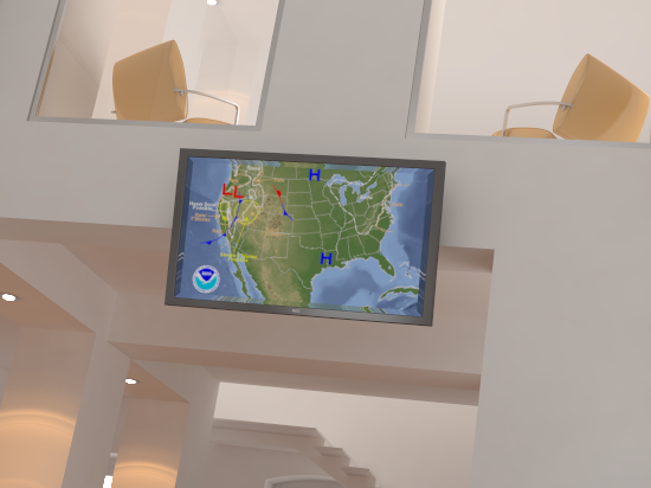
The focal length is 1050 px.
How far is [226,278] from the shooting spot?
17.7ft

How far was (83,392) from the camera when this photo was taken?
7.90 meters

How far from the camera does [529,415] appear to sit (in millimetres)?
4899

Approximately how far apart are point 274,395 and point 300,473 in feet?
3.15

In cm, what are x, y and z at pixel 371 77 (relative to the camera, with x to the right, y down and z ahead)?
(25, -91, 578)

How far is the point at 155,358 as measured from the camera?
8529 mm

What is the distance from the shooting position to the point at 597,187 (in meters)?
5.27

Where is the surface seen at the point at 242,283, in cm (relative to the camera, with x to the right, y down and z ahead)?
(-42, 20, 536)

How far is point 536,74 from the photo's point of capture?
561 cm

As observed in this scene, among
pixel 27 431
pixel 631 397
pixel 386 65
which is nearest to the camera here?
pixel 631 397

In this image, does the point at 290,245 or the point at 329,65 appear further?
the point at 329,65

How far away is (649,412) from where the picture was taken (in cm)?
479

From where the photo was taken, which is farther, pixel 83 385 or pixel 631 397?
pixel 83 385

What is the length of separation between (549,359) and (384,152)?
143cm

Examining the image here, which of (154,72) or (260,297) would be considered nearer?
(260,297)

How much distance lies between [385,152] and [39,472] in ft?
12.7

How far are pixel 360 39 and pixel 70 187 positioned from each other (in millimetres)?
1802

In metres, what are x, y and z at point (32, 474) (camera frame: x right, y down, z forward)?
(-2.14, 1.69, 7.72)

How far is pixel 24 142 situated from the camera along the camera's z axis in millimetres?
6080

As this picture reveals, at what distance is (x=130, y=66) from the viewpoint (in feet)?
20.2

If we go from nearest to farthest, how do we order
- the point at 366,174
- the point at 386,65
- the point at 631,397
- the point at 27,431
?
the point at 631,397 < the point at 366,174 < the point at 386,65 < the point at 27,431

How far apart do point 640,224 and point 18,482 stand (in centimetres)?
495

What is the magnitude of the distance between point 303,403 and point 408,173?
6988 millimetres
